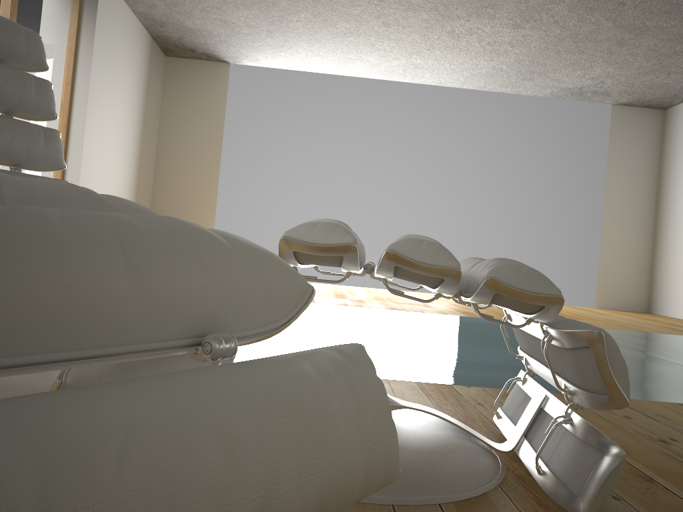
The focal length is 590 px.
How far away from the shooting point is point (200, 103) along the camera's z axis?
6.83 meters

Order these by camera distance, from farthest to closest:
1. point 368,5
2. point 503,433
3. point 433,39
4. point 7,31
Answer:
point 433,39, point 368,5, point 7,31, point 503,433

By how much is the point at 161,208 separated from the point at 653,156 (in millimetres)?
5850

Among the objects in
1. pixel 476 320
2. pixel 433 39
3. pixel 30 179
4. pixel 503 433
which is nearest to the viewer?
pixel 30 179

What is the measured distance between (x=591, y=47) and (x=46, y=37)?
4533 millimetres

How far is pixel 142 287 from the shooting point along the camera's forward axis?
0.40m

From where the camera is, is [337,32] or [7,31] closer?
[7,31]

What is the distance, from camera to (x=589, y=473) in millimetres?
904

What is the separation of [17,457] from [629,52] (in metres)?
6.13

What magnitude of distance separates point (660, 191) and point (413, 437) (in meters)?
7.06

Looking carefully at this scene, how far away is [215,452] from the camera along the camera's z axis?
31 centimetres

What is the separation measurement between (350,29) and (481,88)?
2.13 metres

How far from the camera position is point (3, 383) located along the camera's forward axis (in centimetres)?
122

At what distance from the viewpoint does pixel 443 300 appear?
5903 mm

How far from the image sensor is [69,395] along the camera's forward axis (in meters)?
0.29

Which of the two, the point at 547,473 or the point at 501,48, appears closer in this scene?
the point at 547,473

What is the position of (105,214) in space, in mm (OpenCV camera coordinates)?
(-172, -17, 430)

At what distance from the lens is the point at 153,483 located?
0.28 m

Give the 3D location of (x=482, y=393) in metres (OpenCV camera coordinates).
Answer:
(0.42, 0.46, 1.76)

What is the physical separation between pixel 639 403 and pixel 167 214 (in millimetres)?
5806

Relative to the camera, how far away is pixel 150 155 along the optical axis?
657 centimetres

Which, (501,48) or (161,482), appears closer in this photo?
(161,482)

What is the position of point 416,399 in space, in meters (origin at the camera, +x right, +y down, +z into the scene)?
(0.20, 0.44, 1.61)
